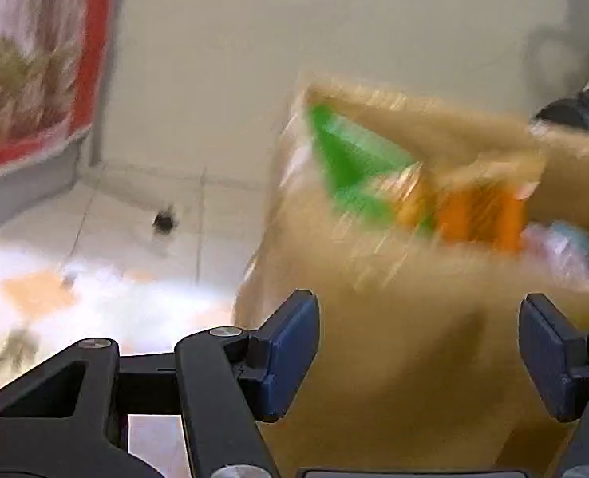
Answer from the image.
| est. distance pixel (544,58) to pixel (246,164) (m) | 1.0 |
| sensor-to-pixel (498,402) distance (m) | 0.2 |
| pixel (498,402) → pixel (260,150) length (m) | 1.5 |
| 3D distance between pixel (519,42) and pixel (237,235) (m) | 1.0 |
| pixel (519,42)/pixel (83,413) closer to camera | pixel (83,413) |
